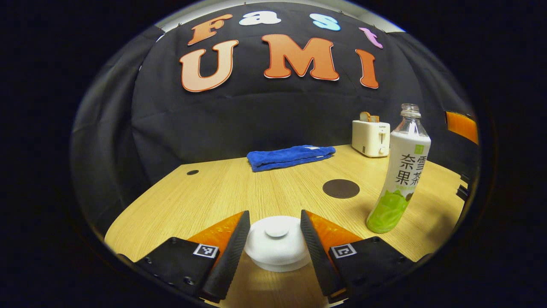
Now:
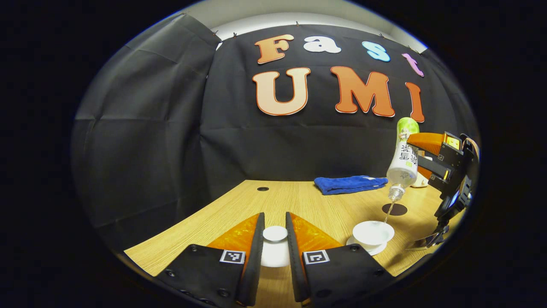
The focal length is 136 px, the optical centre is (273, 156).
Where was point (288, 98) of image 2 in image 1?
[212, 71]
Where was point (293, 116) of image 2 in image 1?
[217, 89]
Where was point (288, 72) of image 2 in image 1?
[214, 47]
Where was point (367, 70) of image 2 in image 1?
[307, 37]
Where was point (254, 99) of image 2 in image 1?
[179, 80]
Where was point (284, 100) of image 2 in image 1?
[208, 74]
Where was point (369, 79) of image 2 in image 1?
[308, 44]
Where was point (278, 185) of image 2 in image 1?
[209, 165]
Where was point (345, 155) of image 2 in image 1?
[280, 125]
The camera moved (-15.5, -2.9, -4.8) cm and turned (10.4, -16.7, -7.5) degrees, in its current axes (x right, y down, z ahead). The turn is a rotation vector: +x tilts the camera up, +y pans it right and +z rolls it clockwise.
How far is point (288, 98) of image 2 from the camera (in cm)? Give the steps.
Same point in image 1: (212, 71)
Lens distortion: too large to triangulate
Depth by eye ≈ 67.0 cm
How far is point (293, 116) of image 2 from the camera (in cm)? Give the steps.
Same point in image 1: (217, 89)
Lens distortion: too large to triangulate
Depth by eye ≈ 67.5 cm
